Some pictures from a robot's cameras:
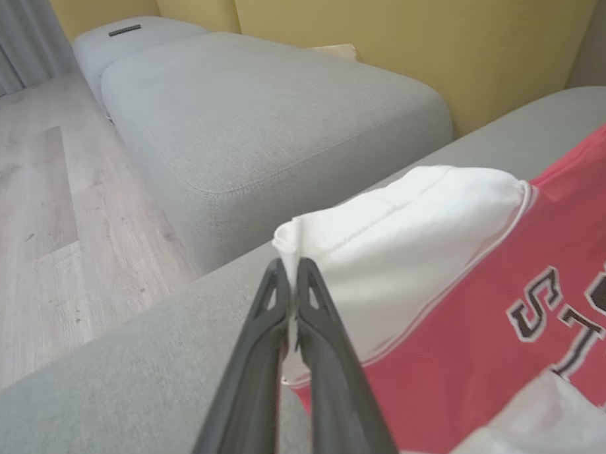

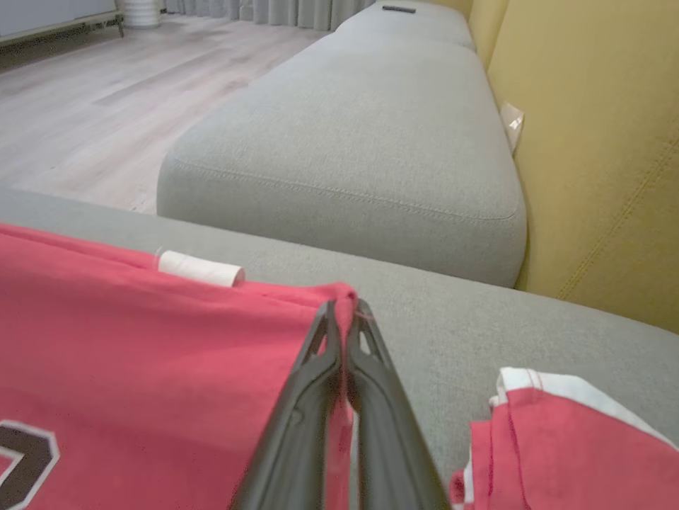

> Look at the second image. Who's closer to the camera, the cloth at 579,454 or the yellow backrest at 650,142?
The cloth sits closer.
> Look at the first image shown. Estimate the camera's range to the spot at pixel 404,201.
Maybe 15.3 cm.
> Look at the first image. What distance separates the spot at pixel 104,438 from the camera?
Roughly 19.9 cm.
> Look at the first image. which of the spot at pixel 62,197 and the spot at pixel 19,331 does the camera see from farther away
The spot at pixel 62,197 is further.
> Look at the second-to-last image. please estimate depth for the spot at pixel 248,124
About 57.0 cm from the camera.
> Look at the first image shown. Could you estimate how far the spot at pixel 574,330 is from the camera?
The depth is 20.5 cm.
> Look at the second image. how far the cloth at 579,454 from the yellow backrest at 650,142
About 32.5 cm, straight-line.
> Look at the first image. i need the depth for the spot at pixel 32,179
It's 130.6 cm away.
